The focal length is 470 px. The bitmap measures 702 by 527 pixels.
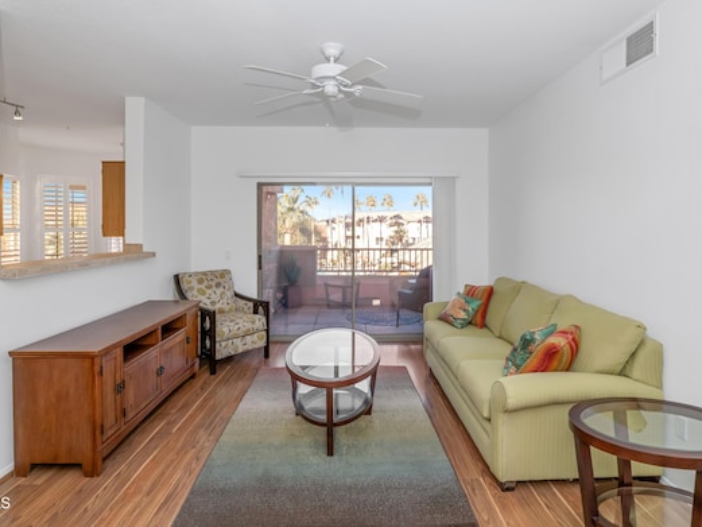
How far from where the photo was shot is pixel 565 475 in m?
2.53

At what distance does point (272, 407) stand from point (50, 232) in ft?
18.0

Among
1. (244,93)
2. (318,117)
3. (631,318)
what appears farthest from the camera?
(318,117)

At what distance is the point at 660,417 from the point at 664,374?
625mm

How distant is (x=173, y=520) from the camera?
2258mm

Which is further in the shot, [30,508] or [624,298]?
[624,298]

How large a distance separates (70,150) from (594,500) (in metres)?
8.06

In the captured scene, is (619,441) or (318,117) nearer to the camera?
(619,441)

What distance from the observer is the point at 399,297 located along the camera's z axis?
19.7 feet

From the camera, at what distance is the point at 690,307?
237 cm

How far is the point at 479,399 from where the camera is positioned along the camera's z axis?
2753mm

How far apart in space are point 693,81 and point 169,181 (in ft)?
14.7

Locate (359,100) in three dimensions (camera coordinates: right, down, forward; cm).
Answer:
(8, -154, 446)

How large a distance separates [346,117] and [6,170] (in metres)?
4.05

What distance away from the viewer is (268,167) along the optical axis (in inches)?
220

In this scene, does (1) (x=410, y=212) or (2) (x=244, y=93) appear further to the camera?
(1) (x=410, y=212)

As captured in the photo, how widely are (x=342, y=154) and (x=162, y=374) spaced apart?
3.21 metres

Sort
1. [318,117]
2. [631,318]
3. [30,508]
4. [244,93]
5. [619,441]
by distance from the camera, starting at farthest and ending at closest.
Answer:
[318,117]
[244,93]
[631,318]
[30,508]
[619,441]

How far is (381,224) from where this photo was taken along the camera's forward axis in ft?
19.4

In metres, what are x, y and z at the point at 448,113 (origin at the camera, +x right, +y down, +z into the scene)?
(1.01, -1.55, 4.89)

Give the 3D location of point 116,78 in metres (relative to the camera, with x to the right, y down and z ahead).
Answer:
(-1.89, -1.49, 3.82)

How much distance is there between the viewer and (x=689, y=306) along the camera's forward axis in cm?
238

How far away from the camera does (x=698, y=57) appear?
7.55ft
